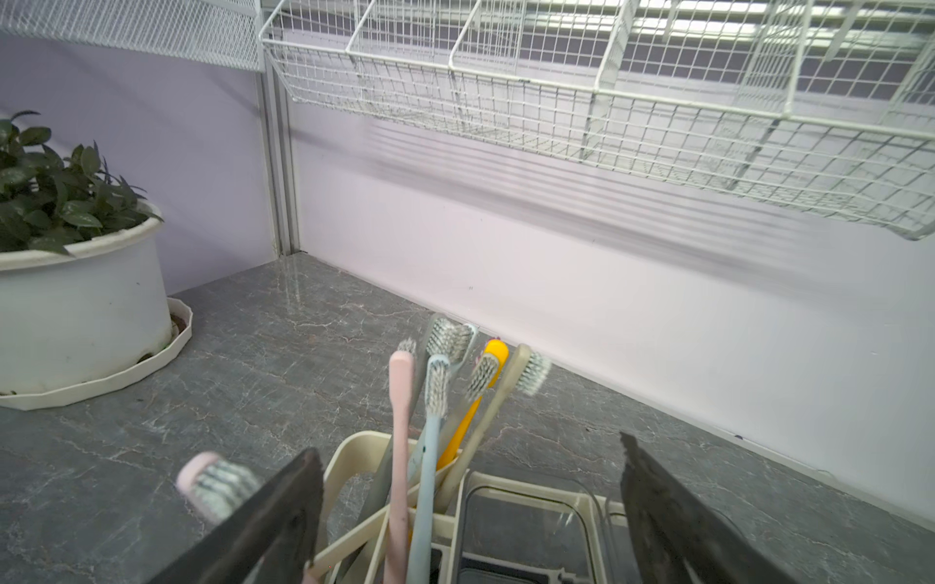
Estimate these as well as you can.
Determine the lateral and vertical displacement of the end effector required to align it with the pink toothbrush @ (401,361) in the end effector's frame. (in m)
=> left 0.029 m, then up 0.000 m
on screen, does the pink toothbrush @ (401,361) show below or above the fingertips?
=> above
